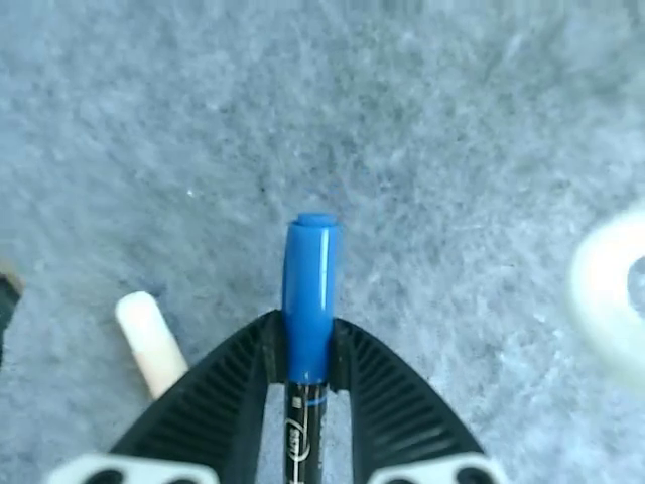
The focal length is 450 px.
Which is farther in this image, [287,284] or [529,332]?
[529,332]

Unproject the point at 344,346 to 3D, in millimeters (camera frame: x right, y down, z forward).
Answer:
(2, 26, 115)

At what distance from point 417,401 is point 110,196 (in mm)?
103

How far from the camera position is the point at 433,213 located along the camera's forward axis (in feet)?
0.44

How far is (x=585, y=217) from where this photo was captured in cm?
13.6

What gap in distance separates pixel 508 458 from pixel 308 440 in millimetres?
72

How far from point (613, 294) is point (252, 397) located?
113mm

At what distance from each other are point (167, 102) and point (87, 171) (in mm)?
31

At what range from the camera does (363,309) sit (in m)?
0.14

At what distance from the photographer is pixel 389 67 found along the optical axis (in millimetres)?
127

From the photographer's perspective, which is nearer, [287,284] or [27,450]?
[287,284]

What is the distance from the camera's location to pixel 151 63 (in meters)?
0.13

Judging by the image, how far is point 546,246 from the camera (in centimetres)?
13.7

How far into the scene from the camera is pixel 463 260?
13.7cm

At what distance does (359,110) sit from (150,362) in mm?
94

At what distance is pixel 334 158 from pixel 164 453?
0.09 metres

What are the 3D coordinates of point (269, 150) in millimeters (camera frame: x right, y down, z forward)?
(-19, -27, 131)

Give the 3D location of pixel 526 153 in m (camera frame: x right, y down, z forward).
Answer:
(0.056, -0.026, 0.132)

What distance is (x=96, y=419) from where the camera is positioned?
0.478ft

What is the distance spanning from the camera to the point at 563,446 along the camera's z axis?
14.8 cm
